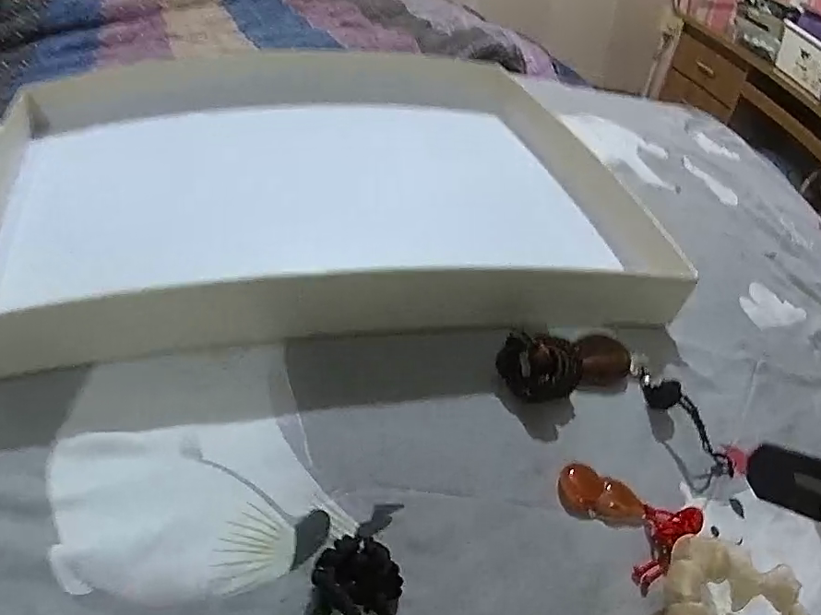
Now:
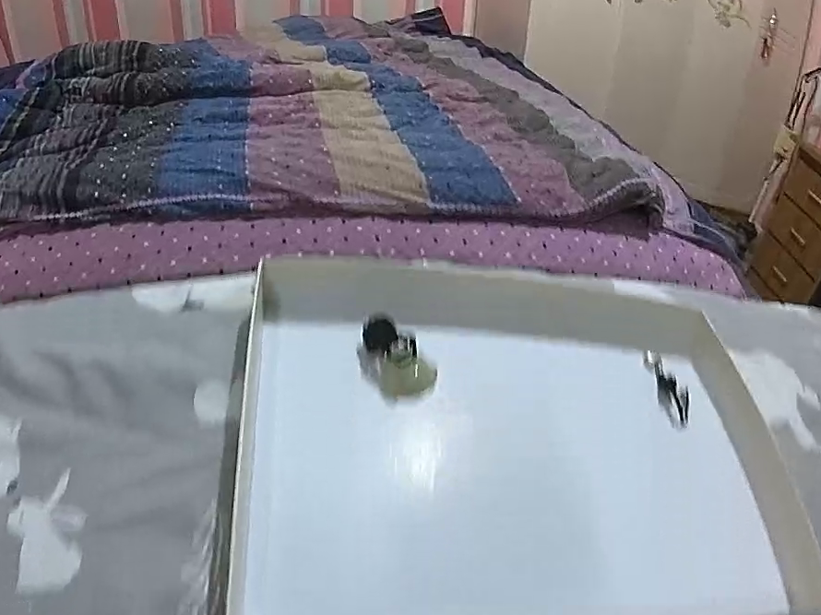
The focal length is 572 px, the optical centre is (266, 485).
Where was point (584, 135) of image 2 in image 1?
[442, 16]
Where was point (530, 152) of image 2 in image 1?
[381, 32]
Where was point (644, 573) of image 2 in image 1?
[429, 260]
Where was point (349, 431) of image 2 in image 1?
[92, 191]
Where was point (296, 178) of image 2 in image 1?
hidden
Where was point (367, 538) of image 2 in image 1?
[95, 261]
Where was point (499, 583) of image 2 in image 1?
[237, 275]
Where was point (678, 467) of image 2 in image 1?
[473, 182]
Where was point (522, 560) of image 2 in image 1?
[267, 254]
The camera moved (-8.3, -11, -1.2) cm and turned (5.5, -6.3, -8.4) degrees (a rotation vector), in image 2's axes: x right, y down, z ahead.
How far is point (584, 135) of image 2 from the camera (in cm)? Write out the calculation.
In image 1: (442, 16)
Lens distortion: too large to triangulate
Depth ≈ 107.7 cm
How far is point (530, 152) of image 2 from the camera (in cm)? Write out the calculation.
In image 1: (381, 32)
Lens distortion: too large to triangulate
Depth ≈ 97.0 cm
